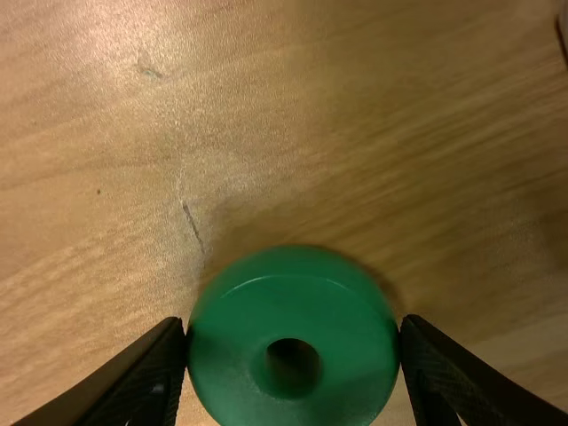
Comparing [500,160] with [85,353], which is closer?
[500,160]

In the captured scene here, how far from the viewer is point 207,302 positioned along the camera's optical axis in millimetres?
88

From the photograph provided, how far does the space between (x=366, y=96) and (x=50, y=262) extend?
10.6 centimetres

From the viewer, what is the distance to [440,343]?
0.232ft

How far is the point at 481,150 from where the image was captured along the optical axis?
9.3 cm

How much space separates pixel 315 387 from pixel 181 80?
0.088 m

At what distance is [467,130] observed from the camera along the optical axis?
9.2 cm

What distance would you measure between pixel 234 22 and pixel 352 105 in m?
0.037

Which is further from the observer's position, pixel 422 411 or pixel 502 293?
pixel 502 293

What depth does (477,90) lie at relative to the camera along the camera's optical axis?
0.294 feet

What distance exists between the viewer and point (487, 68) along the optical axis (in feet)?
0.290

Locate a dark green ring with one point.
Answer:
(293, 314)

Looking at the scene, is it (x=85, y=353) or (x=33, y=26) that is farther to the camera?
(x=85, y=353)

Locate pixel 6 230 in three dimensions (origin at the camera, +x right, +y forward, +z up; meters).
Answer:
(-0.086, 0.105, -0.006)

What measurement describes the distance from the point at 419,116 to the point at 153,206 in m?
0.078

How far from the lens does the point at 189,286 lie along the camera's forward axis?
10.6 centimetres

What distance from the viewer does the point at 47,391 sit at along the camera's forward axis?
4.64 inches

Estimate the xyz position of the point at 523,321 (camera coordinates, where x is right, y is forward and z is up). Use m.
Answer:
(0.071, 0.104, -0.033)
